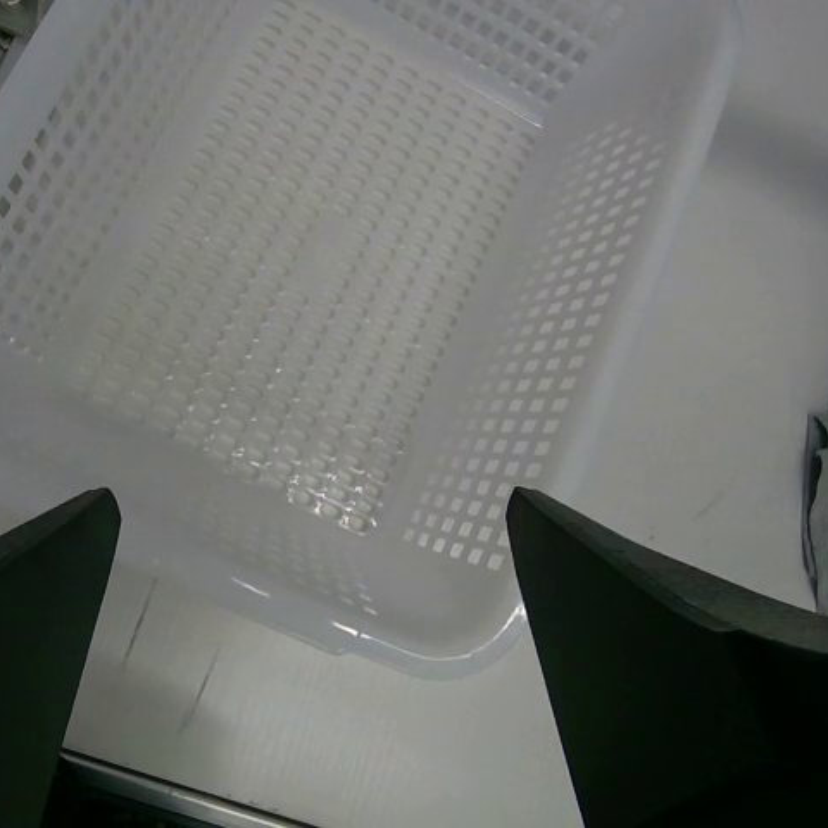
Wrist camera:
Robot, how far forward along the approach axis is the white basket at [282, 271] from your fingertips? (Unit: m) Number only.
Answer: 0.211
How much left-right adjustment before the fingers are lined up with the white basket at [282, 271]? (Unit: m)
Answer: 0.018 to the left
